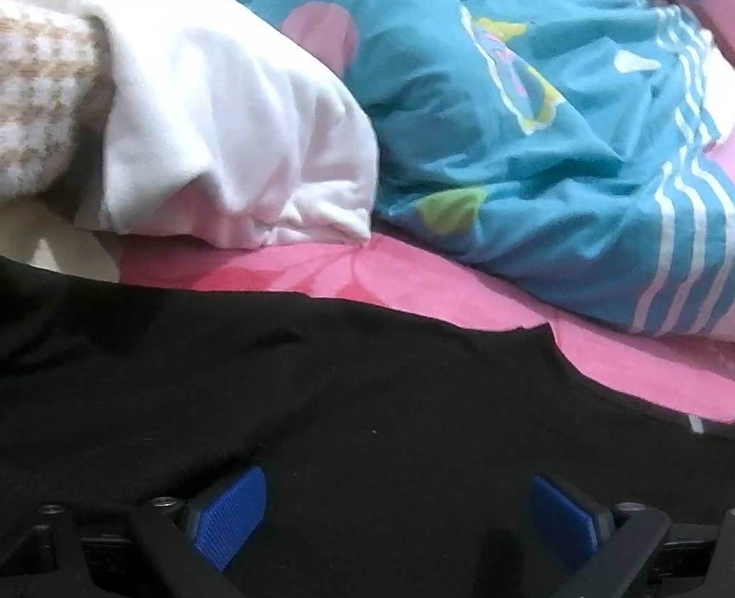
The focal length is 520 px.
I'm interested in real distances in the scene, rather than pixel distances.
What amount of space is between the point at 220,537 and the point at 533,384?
0.169m

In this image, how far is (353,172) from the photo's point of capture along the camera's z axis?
1.073ft

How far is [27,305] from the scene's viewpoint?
14.6 cm

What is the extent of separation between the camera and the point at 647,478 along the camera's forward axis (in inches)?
7.58

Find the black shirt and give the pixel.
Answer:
[326,428]

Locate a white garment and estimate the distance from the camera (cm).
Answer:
(230, 135), 21.2 cm

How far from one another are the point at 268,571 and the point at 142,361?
0.279 ft

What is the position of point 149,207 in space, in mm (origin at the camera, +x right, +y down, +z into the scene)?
(-70, -31, 157)

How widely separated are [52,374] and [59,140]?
7.7cm

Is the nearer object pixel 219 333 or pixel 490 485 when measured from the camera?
pixel 490 485

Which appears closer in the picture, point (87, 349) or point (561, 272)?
point (87, 349)

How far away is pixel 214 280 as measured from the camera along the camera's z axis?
25.6 centimetres

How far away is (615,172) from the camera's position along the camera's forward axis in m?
0.347

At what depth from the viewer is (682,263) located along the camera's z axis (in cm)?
29.7

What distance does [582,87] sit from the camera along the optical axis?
1.369ft

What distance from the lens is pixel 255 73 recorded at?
0.715 ft

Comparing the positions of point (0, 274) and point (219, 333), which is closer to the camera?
point (0, 274)

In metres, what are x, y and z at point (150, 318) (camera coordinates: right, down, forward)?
(-0.081, 0.006, 0.185)

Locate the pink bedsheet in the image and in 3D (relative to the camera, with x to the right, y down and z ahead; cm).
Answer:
(408,275), at (2.5, -1.4, 31.8)

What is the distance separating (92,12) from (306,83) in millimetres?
130
